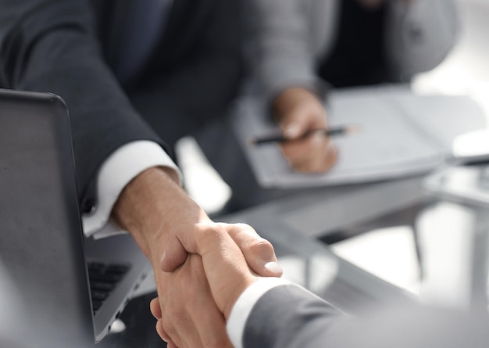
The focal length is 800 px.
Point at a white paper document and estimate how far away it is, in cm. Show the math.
Pixel: (377, 138)
Edge pixels: (246, 150), (485, 120)
Apparent span = sqrt((485 - 246)^2 + (150 - 120)^2) = 241 px
True span ≈ 38.0 cm
Distance = focal length * true span / apparent span = 800 * 38.0 / 241 = 126.1 cm
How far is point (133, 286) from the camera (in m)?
0.824
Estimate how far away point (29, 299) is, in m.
0.703
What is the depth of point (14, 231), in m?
0.683
